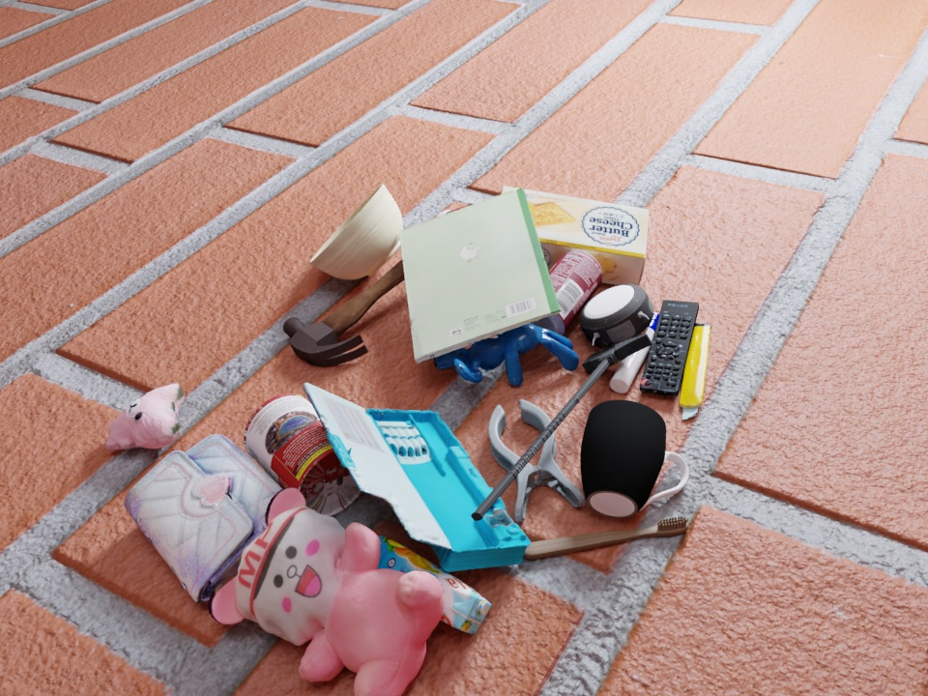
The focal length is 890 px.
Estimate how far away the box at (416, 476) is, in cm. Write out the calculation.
Endpoints: (304, 384), (521, 560)
True span ≈ 27.8 cm
Apparent span = √((521 − 304)² + (560 − 384)²) = 279 px
Depth = focal length × true span / apparent span = 890 × 27.8 / 279 = 88.7 cm
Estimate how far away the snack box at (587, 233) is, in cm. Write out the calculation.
Endpoints: (534, 226), (647, 245)
True span ≈ 15.6 cm
Apparent span = √((647 − 534)² + (245 − 226)²) = 115 px
Depth = focal length × true span / apparent span = 890 × 15.6 / 115 = 120.7 cm
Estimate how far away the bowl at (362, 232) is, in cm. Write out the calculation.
Endpoints: (321, 271), (394, 198)
True span ≈ 14.4 cm
Apparent span = √((394 − 321)² + (271 − 198)²) = 103 px
Depth = focal length × true span / apparent span = 890 × 14.4 / 103 = 124.4 cm
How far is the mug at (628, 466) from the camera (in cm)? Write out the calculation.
Endpoints: (628, 400), (628, 516)
True span ≈ 11.8 cm
Apparent span = 516 − 400 = 116 px
Depth = focal length × true span / apparent span = 890 × 11.8 / 116 = 90.5 cm
